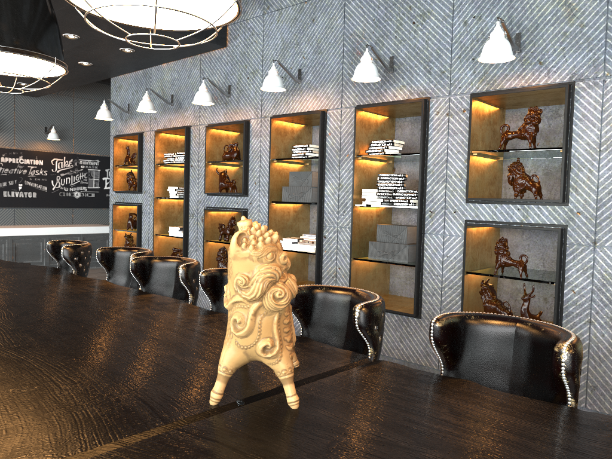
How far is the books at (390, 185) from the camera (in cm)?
476.3
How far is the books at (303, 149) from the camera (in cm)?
551.7
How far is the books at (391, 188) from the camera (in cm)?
476.9
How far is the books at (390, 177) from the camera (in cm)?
478.0
